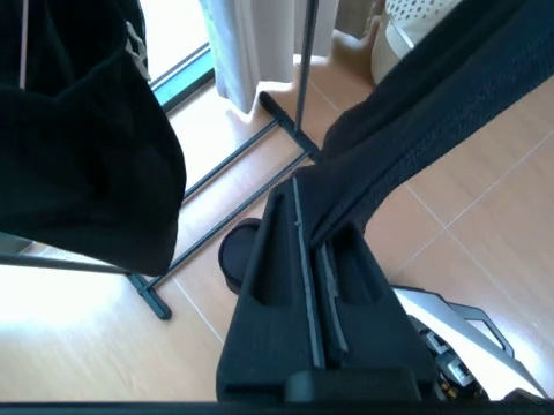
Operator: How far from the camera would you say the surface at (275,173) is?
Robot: 1.35 m
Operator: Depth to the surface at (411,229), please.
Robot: 1.32 m
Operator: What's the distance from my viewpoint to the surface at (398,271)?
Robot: 1.29 m
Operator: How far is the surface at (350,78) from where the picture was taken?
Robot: 1.44 m
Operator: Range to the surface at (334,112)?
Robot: 1.40 m
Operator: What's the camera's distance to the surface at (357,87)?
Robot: 1.43 m
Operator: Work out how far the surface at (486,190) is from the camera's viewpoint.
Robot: 1.35 m
